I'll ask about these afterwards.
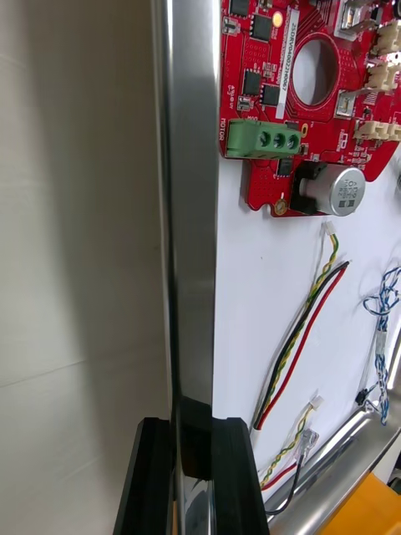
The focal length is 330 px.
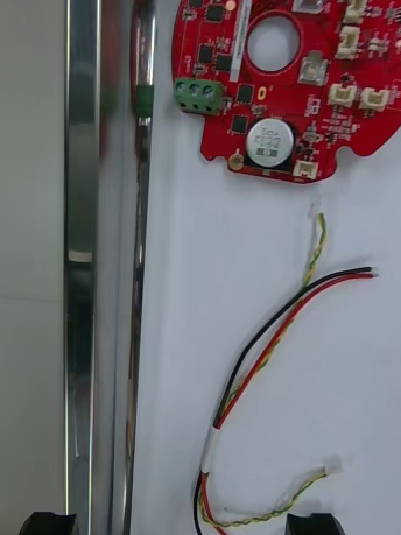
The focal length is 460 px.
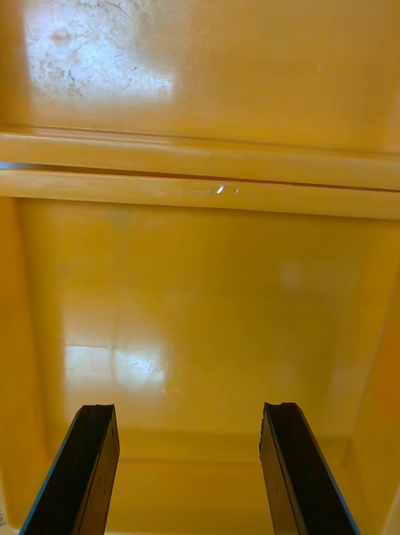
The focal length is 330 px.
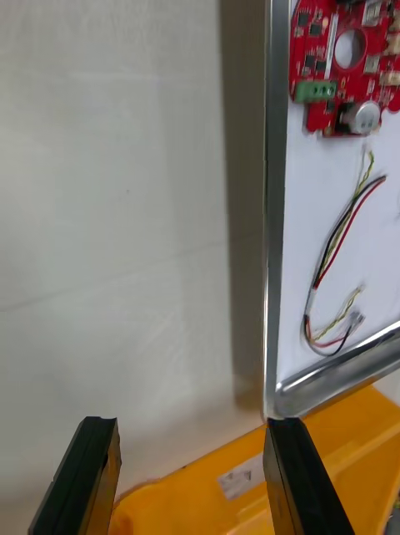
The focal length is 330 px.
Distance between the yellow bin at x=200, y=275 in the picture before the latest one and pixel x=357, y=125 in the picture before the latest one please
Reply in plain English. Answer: Around 157 mm, point to point.
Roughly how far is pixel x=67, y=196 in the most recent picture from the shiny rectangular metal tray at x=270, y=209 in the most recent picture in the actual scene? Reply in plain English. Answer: I'd say 104 mm.
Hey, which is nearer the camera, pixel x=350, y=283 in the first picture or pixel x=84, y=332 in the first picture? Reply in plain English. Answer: Going with pixel x=84, y=332 in the first picture.
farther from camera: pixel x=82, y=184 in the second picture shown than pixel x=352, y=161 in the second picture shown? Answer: nope
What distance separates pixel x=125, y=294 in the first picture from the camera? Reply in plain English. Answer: Its depth is about 128 mm.
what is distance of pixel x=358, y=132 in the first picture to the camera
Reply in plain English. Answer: The camera is 162 mm from pixel x=358, y=132 in the first picture.
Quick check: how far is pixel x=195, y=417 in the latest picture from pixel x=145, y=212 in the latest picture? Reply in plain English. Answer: About 180 mm.
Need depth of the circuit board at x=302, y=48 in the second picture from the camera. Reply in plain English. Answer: Estimated at 165 mm.
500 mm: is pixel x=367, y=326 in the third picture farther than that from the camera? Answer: nope
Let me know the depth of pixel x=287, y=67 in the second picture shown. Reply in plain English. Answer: It's about 168 mm away.
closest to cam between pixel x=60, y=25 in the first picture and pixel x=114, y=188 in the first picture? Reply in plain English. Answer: pixel x=60, y=25 in the first picture
